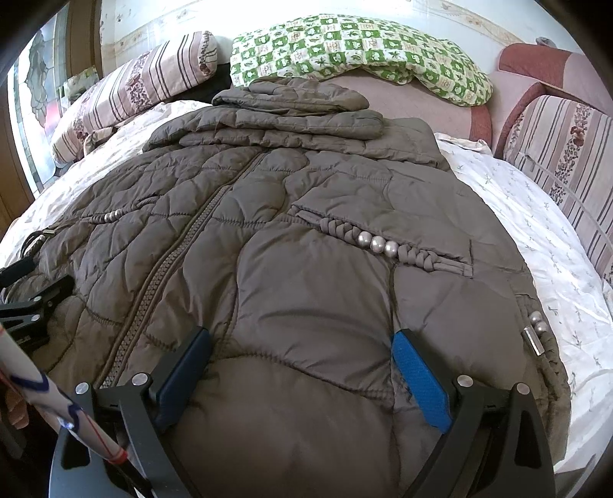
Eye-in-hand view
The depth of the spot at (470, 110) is 43.0 centimeters.
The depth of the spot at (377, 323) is 11.1 centimeters.
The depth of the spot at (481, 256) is 13.7 centimeters.
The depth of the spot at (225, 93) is 31.1 centimeters.
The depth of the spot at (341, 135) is 27.1 centimeters.
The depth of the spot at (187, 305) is 11.5 centimeters.
